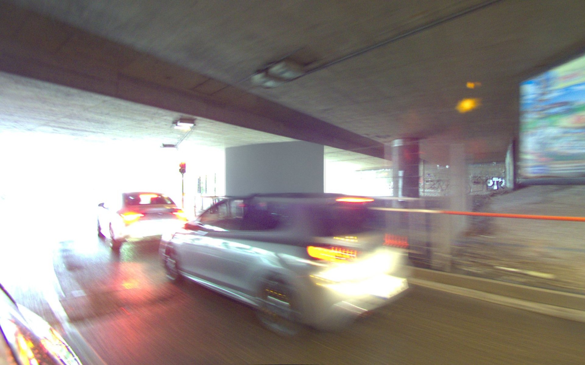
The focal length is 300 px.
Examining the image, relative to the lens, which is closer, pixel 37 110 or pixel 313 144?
pixel 37 110

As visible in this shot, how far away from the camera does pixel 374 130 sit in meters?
16.3

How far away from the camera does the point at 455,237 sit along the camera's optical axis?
7.02m

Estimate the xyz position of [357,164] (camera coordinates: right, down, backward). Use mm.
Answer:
(10148, -2446, -44128)

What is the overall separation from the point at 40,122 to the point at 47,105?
3.48m

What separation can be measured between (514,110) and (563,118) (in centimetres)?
624

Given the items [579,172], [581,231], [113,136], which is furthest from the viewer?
[113,136]

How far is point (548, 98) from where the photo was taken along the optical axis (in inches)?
293

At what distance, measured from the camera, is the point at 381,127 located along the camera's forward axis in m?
15.4

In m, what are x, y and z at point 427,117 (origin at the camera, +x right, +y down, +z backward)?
(6.13, -2.74, -13.36)

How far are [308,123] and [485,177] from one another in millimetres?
31202

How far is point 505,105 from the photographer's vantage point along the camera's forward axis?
11620 mm

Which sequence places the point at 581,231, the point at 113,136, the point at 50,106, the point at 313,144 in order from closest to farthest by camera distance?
the point at 581,231 < the point at 50,106 < the point at 113,136 < the point at 313,144

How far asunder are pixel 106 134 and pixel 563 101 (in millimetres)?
19521

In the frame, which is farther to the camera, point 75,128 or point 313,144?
point 313,144

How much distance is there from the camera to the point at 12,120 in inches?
523

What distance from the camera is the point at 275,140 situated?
68.4 feet

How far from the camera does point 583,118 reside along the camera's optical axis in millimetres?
6587

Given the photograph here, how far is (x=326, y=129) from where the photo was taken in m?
22.2

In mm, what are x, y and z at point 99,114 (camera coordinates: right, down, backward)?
(-7876, -2736, -12694)

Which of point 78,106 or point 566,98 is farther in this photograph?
point 78,106

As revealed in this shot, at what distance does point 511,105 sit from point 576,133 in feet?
18.7

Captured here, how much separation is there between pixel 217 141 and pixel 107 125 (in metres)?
7.19
